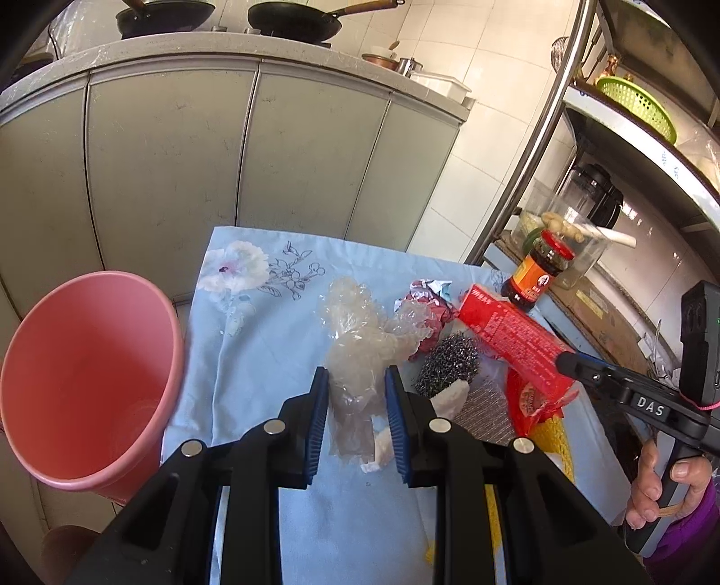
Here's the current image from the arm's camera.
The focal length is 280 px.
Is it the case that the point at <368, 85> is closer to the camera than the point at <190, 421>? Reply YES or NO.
NO.
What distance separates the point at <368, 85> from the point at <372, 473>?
Roughly 81.6 cm.
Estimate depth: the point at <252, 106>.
Roughly 47.5 cm.
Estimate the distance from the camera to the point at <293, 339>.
Roughly 24.0 cm.
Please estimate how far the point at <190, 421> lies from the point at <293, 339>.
Roughly 11.5 cm.
